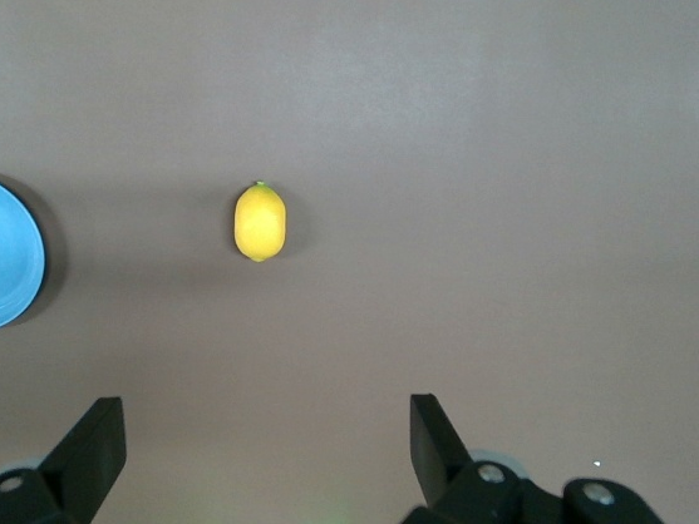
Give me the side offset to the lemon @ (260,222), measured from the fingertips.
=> Something like 3.0 cm left.
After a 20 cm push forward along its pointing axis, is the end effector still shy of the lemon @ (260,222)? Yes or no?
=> Yes.
